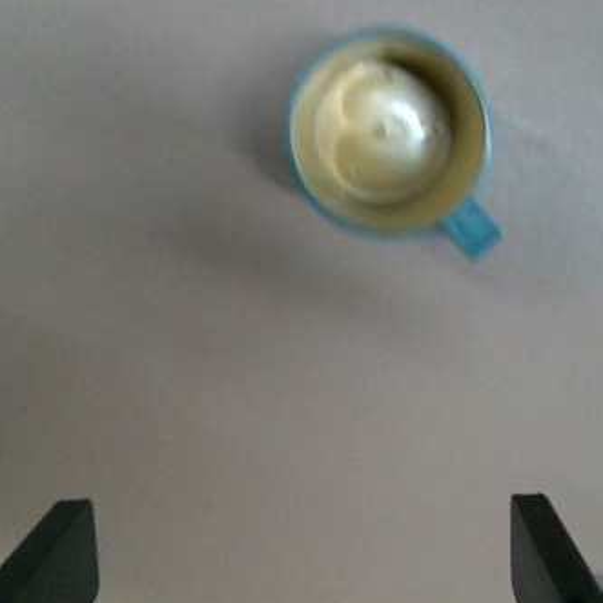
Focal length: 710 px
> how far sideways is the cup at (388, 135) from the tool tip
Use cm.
Right 3.0cm.
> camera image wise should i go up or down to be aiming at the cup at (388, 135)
Up.
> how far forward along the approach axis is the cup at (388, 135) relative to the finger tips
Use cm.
Approx. 18.6cm.
